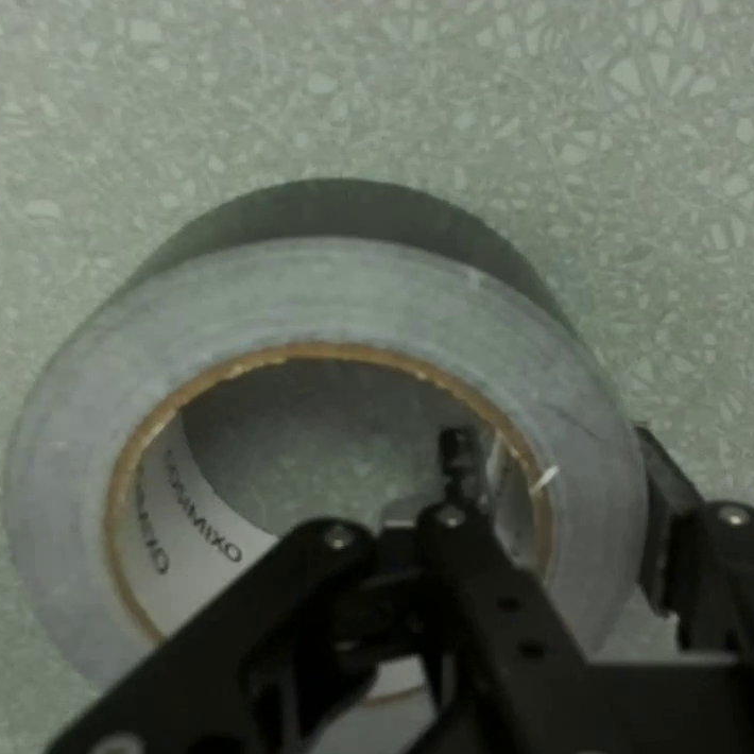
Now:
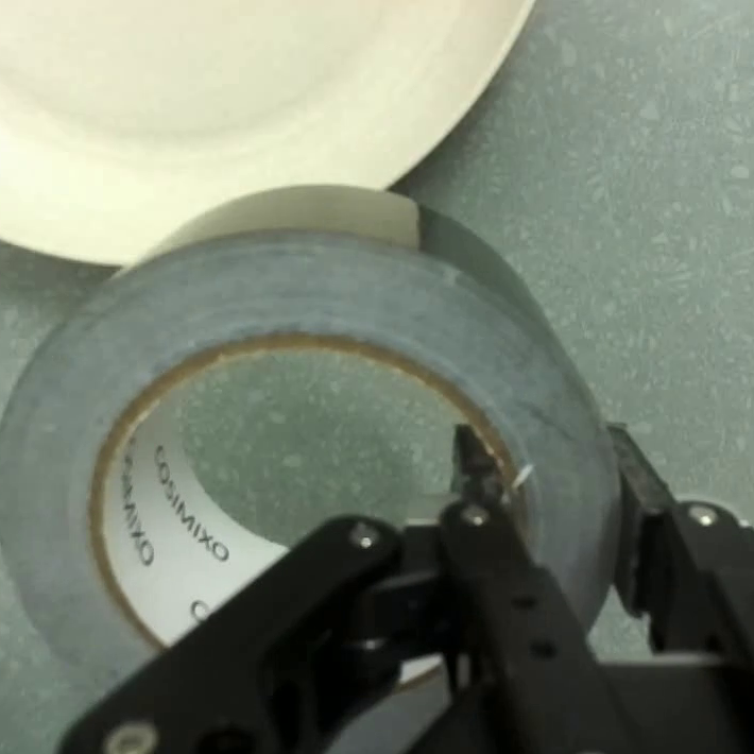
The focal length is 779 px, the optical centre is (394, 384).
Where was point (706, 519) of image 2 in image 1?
on the gripper
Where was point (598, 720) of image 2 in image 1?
on the gripper
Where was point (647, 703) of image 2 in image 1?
on the gripper
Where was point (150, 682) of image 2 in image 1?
on the gripper
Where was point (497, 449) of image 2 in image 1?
moved
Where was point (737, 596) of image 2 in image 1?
on the gripper
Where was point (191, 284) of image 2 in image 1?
moved
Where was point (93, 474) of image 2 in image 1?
moved
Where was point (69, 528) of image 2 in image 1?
moved
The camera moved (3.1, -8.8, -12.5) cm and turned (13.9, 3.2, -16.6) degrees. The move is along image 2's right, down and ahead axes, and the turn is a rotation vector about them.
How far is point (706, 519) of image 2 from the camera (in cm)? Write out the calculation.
In image 1: it moves with the camera, so can't triangulate
Depth by eye ≈ 12.6 cm
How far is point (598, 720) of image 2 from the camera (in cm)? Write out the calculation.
In image 1: it moves with the camera, so can't triangulate
Depth by eye ≈ 7.5 cm
